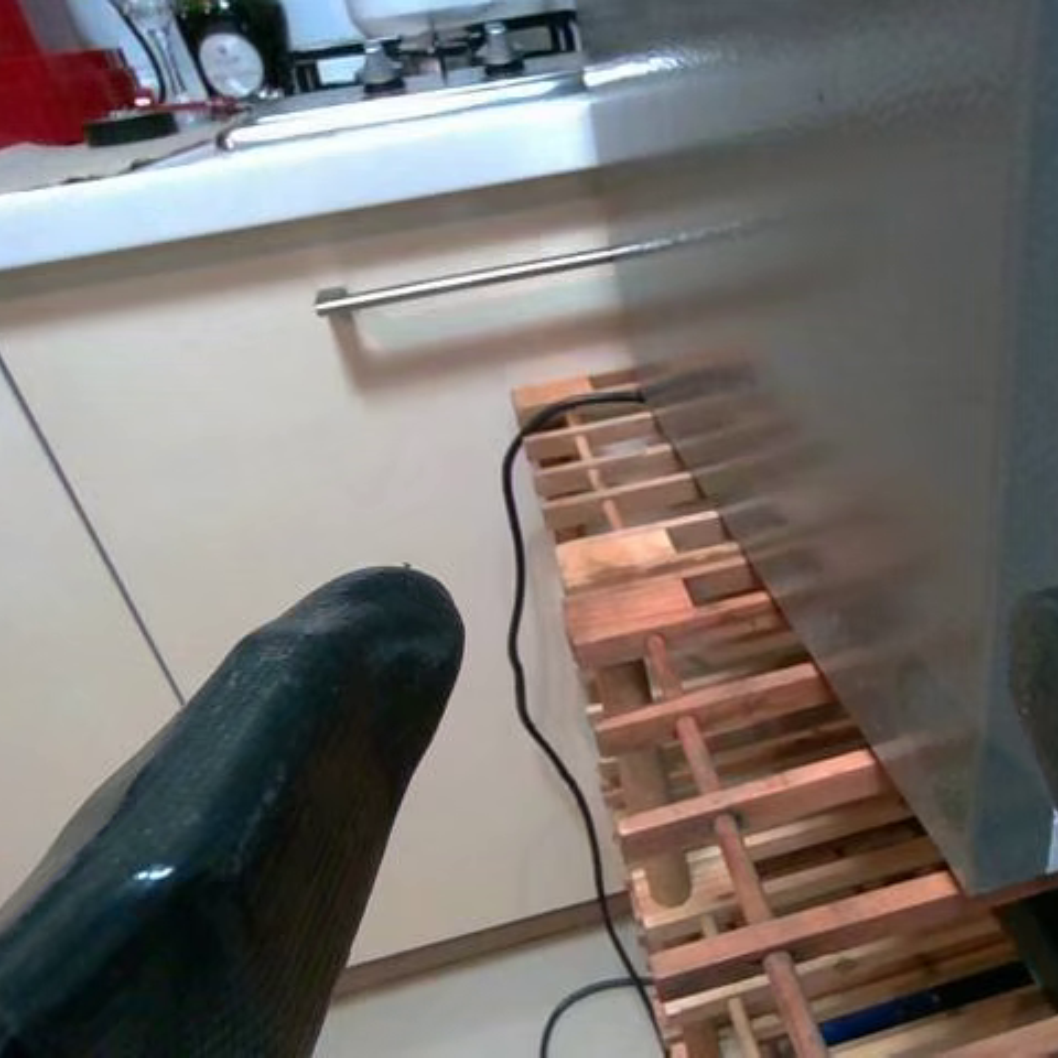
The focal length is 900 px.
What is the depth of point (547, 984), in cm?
87.3
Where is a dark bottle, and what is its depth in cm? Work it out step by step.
Pixel: (239, 38)
Edges: (190, 49), (287, 49)
Apparent size = 287 − 190 = 97 px
Actual size ≈ 8.6 cm
Depth = focal length × actual size / apparent size = 900 × 8.6 / 97 = 79.8 cm
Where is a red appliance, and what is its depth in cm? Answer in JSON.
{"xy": [9, 93], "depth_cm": 74.6}
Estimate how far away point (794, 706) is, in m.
0.31
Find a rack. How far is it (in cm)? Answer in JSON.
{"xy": [739, 810], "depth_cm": 27.6}
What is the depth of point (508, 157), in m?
0.51
